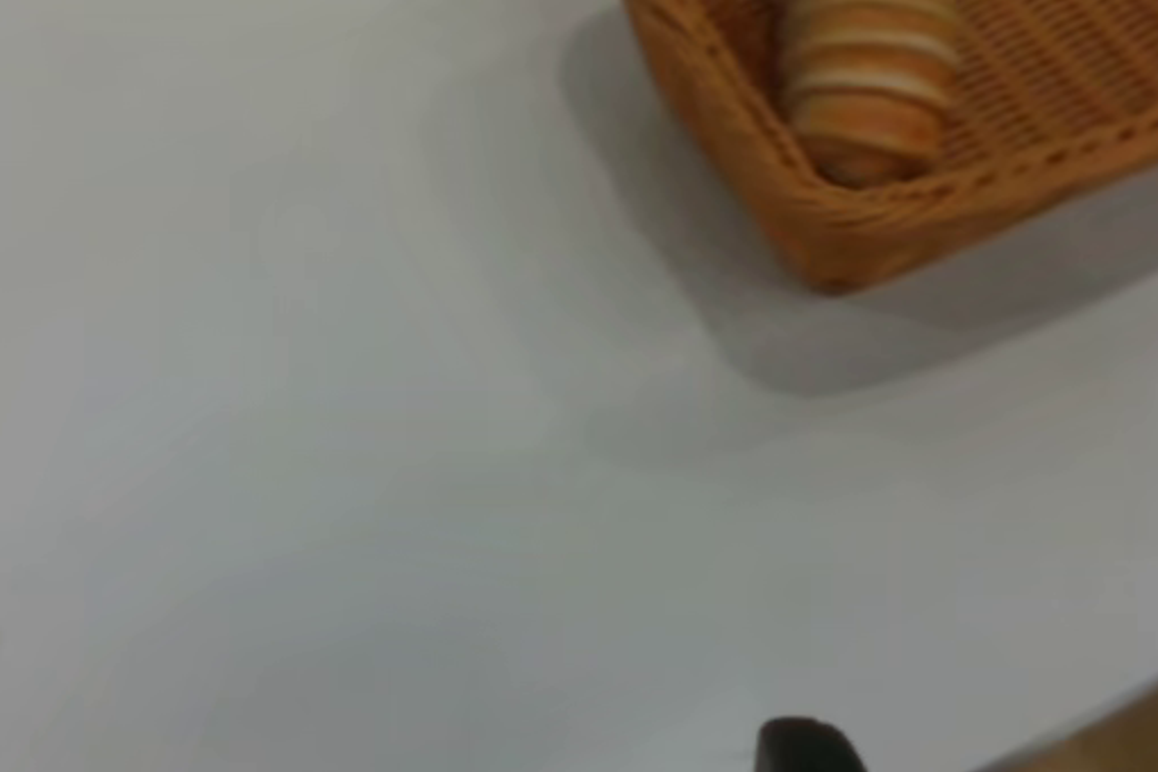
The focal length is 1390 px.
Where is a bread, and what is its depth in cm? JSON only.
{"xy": [861, 57], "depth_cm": 48.5}
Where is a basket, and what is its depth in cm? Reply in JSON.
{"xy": [975, 180], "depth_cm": 41.6}
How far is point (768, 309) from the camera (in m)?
0.510
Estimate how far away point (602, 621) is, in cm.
45.4
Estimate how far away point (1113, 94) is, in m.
0.539
